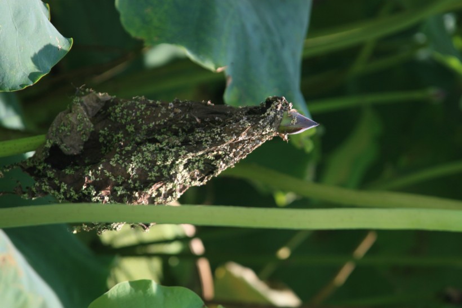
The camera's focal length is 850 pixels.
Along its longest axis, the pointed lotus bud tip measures 1.8 centimetres.
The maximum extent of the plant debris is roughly 13.4 centimetres.
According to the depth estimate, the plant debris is 41.4 centimetres from the camera.
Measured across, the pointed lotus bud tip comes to 1.2 centimetres.
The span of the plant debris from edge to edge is 5.1 centimetres.
